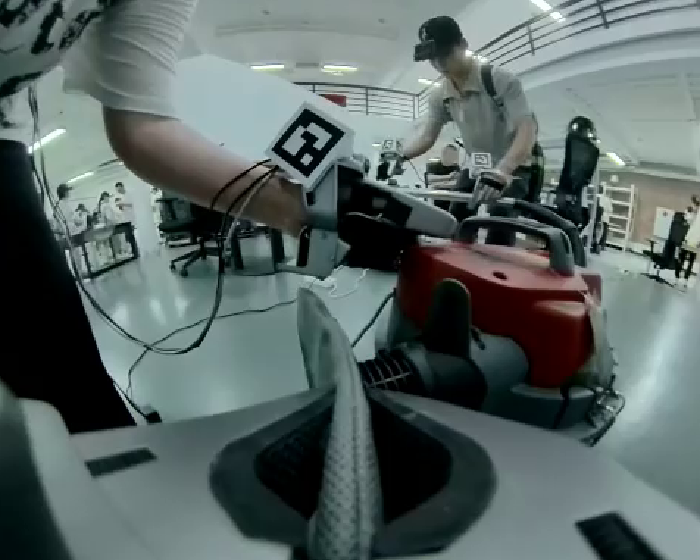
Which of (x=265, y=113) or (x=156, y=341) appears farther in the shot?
(x=265, y=113)

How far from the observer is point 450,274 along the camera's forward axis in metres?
0.172

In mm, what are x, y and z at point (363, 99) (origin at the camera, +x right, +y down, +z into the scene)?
(368, -5141, 5276)

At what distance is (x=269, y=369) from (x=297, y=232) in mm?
618

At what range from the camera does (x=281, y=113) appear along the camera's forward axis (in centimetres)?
324.0

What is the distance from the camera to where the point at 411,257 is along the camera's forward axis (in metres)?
0.224

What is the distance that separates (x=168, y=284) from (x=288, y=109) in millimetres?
3552

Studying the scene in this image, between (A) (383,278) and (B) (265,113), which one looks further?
(B) (265,113)

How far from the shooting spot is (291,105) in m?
3.297

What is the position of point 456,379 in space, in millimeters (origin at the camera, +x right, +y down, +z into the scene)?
(70, 66, 131)

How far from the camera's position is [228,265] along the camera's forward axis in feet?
6.155

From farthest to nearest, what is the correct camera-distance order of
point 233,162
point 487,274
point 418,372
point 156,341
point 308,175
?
1. point 156,341
2. point 233,162
3. point 308,175
4. point 487,274
5. point 418,372

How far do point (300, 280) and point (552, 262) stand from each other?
4.656 ft

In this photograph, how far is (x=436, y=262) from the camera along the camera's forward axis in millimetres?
186

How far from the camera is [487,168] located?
622 mm

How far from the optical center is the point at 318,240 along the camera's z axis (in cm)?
22.2

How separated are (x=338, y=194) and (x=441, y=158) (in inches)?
120.45

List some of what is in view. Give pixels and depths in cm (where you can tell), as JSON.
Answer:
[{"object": "dust bag", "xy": [324, 340]}, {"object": "red plastic vacuum cleaner", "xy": [503, 294], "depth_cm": 14.1}]
